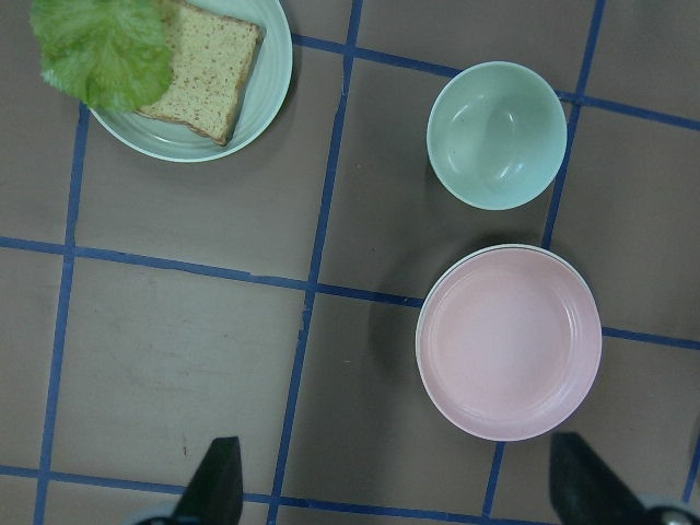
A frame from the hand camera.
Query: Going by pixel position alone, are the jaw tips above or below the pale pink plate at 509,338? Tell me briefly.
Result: The jaw tips appear below the pale pink plate at 509,338 in the image.
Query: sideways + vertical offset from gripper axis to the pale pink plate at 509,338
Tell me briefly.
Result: Shift 0.155 meters to the right and 0.068 meters down.
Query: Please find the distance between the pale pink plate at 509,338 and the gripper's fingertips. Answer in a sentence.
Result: The pale pink plate at 509,338 sits 0.426 meters from the gripper's fingertips.
